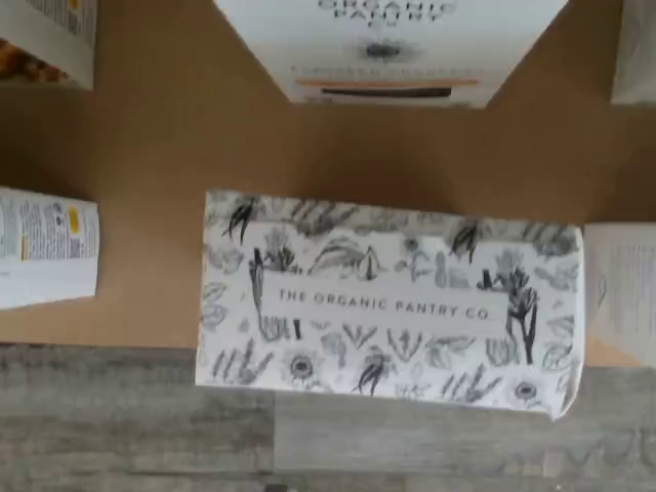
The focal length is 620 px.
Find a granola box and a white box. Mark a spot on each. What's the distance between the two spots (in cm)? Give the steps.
Granola box: at (329, 297), depth ≈ 19.6 cm
White box: at (374, 51), depth ≈ 26.7 cm
Gap in the image plane ≈ 10.3 cm
Depth gap = 26.7 - 19.6 = 7.1 cm
Distance = sqrt(gap in the image plane^2 + depth gap^2) = sqrt(10.3^2 + 7.1^2) = 12.5 cm
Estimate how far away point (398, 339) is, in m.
0.194
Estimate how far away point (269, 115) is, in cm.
38.0
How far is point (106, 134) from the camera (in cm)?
38.7
